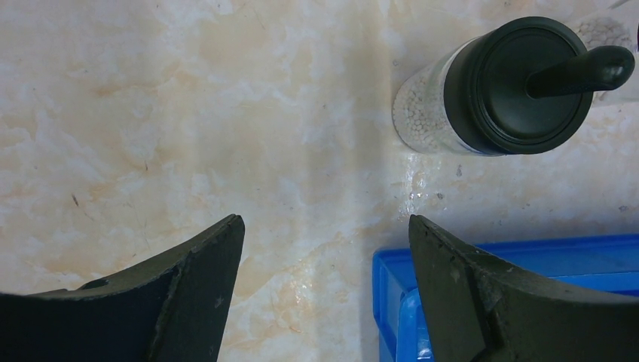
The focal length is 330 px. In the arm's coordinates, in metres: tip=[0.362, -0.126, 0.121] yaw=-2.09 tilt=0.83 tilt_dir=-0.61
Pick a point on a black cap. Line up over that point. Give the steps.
Black cap: at (506, 122)
Going straight down, the gripper lands at: (310, 200)
Offset right in the image ≈ 0.080 m
Offset up in the image ≈ 0.046 m
Image right, in the arm's axes = (cos(yaw), sin(yaw)) = (cos(-2.09), sin(-2.09)) = (-0.496, -0.868)
Image up, in the arm's axes = (-sin(yaw), cos(yaw)) = (0.868, -0.496)
Move = offset right × image right + offset up × image up = 0.080 × (-0.496, -0.868) + 0.046 × (0.868, -0.496) = (0.000, -0.092) m
Target = tip + move = (0.362, -0.126) + (0.000, -0.092) = (0.362, -0.218) m
Length of the move = √(0.000² + (-0.092)²) = 0.092 m
Already lined up (within 0.02 m)? 0.092 ≥ 0.02, so no
